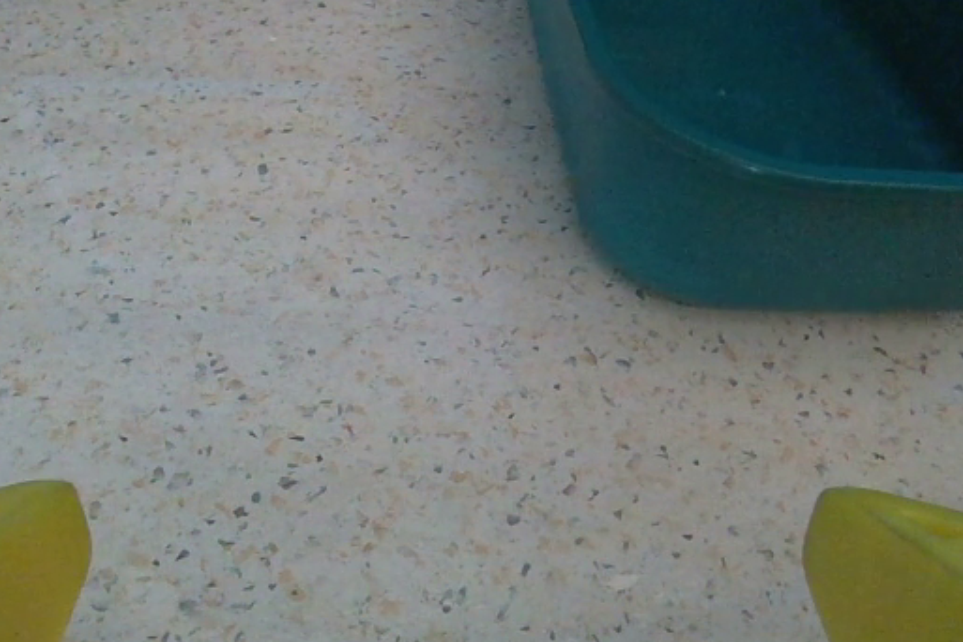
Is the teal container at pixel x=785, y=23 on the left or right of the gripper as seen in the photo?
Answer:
Right
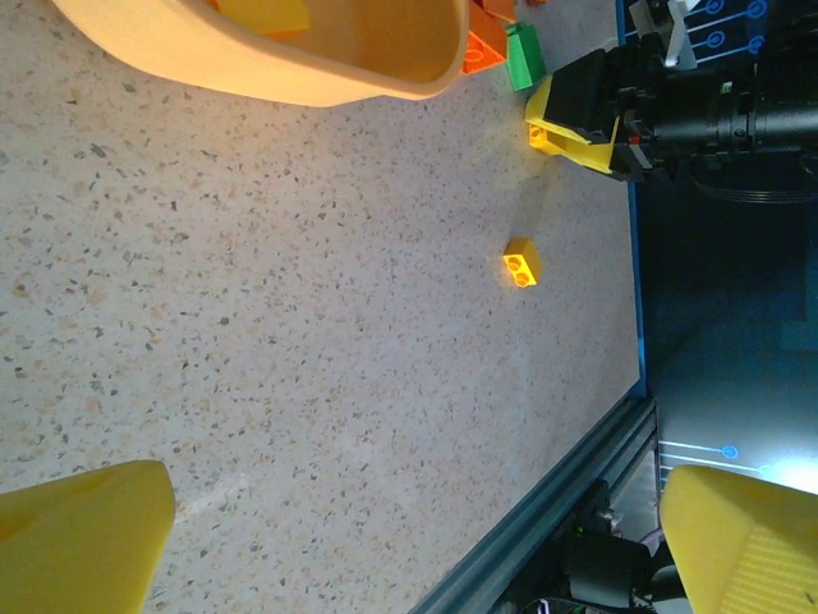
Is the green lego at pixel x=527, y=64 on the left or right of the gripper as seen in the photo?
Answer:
Right
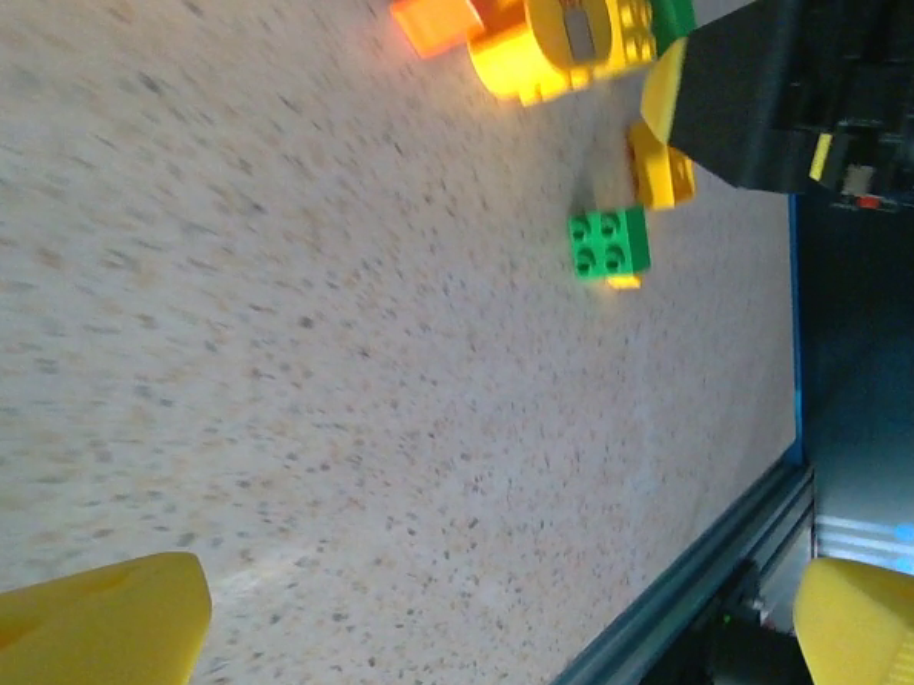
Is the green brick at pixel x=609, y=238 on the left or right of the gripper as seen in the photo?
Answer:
Right
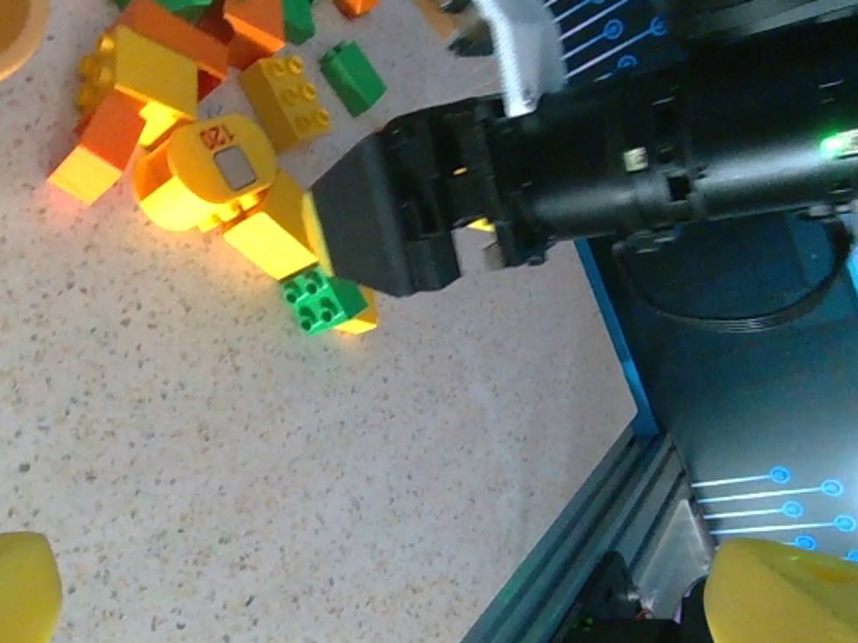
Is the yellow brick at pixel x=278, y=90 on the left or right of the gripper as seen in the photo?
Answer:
Left
